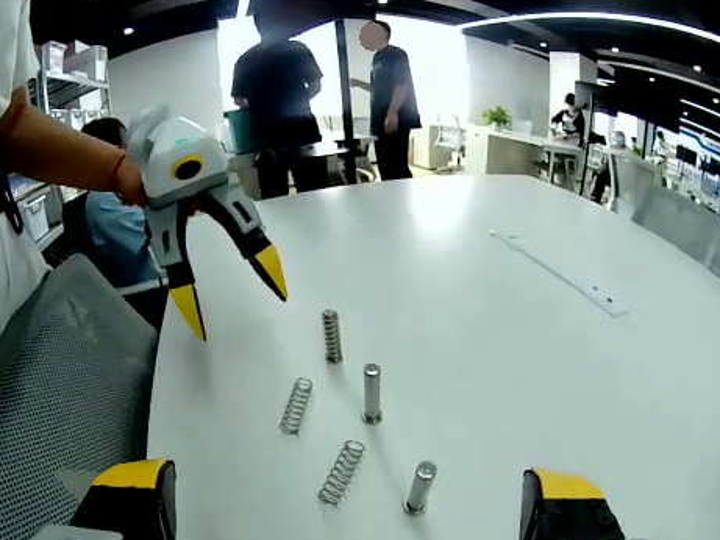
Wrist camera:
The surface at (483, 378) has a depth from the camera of 11.3 in.
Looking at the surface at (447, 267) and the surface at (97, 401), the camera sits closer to the surface at (97, 401).
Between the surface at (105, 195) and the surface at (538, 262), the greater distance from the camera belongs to the surface at (105, 195).
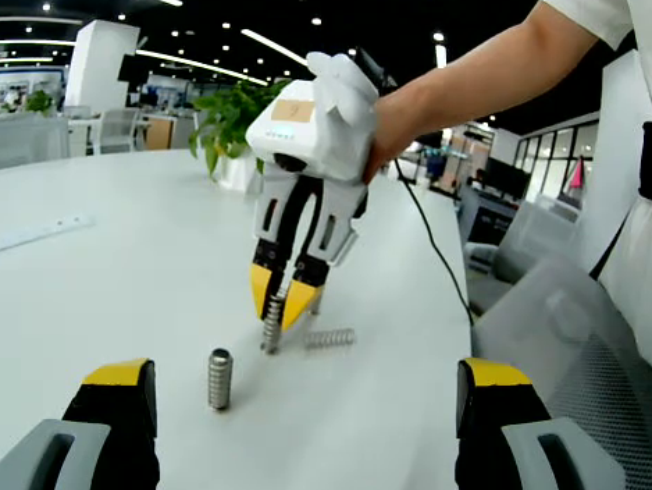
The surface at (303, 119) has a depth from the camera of 6.1 in.
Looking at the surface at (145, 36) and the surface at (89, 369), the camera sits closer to the surface at (89, 369).
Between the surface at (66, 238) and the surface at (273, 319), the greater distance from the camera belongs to the surface at (66, 238).
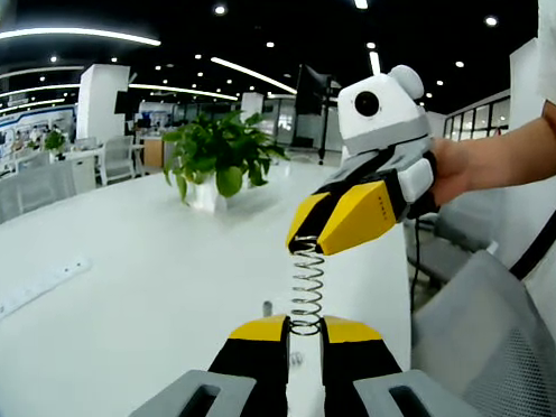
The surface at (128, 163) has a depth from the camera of 103.7 in.
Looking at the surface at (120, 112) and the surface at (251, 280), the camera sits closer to the surface at (251, 280).
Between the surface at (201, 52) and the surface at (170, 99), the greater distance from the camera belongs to the surface at (170, 99).
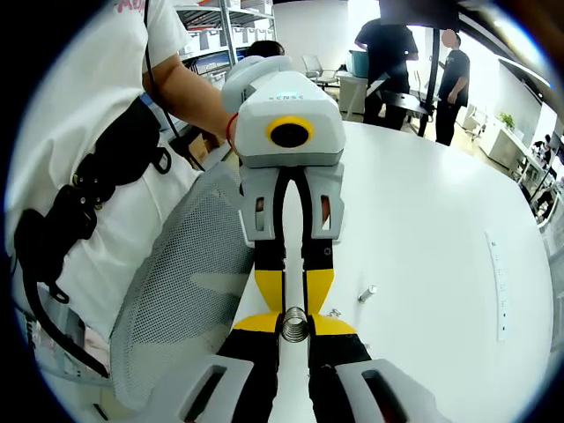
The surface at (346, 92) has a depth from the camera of 69.0 in.
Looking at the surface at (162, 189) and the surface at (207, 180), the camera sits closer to the surface at (162, 189).
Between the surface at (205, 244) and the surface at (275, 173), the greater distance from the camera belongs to the surface at (205, 244).
